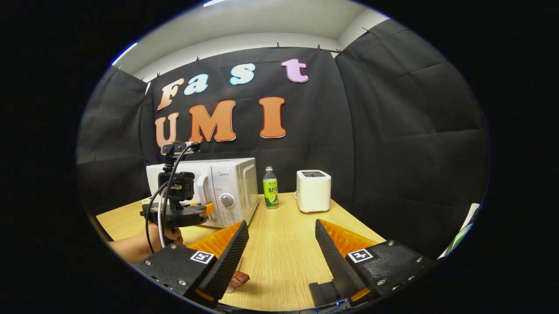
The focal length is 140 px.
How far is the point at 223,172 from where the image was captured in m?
0.37

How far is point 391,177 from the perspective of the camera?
0.59 meters

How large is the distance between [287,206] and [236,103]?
2.501 feet

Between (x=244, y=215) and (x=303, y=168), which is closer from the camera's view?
(x=244, y=215)

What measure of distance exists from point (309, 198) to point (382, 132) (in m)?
0.61

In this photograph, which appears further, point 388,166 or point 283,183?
point 283,183

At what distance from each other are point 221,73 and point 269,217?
1.11m

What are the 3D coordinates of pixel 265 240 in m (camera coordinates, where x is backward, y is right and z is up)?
(-0.342, -0.045, -0.266)

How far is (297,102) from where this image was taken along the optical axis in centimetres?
81.9

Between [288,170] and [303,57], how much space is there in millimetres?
1002

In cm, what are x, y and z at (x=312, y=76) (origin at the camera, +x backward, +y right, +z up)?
(-80.6, 22.7, 68.4)

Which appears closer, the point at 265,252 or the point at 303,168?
the point at 265,252

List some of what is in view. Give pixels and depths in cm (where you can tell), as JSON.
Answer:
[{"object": "food", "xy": [239, 278]}, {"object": "wooden table", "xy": [279, 253], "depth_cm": 28.3}]

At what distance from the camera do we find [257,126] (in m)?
0.82

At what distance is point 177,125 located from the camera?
0.78m

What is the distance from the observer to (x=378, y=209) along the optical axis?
2.134 feet

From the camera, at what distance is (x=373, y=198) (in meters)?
0.70

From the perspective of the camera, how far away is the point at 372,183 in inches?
28.00
